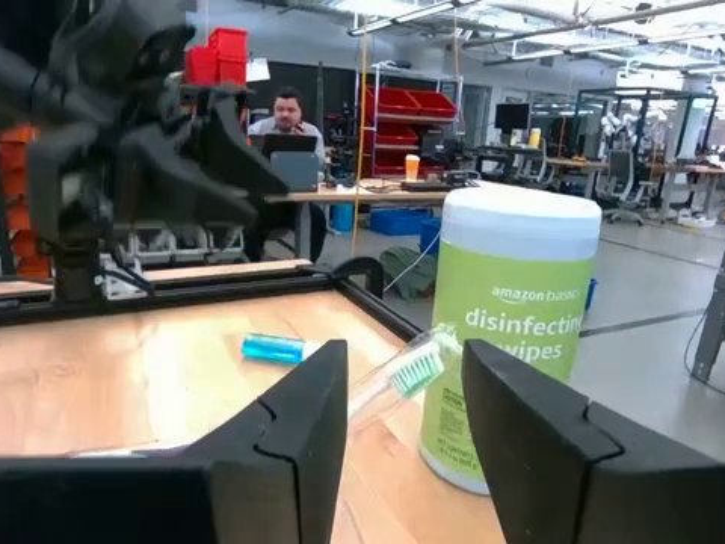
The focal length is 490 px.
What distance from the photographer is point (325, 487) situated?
0.249 feet

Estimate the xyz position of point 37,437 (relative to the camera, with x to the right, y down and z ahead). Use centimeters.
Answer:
(-26.5, 13.5, 39.0)

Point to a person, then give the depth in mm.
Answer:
(275, 124), 2428 mm

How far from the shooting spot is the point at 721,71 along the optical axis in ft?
18.020

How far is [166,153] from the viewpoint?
274mm

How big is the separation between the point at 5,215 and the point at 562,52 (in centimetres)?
561.3

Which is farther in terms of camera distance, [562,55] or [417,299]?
[562,55]

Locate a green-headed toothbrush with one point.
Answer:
(417, 367)

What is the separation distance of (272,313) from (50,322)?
276 mm

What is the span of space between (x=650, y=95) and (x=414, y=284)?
4.147 metres

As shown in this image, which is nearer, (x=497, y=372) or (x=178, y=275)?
(x=497, y=372)

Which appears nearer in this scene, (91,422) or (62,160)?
(62,160)

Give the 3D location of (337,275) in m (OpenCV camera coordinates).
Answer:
(-0.040, 0.006, 0.776)

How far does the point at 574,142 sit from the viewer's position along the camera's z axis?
5.649 meters

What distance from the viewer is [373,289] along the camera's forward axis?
2.639 feet

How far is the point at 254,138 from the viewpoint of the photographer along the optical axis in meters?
2.272

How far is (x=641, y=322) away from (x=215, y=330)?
3142mm

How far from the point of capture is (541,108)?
18.804ft

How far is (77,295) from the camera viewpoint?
2.026 feet
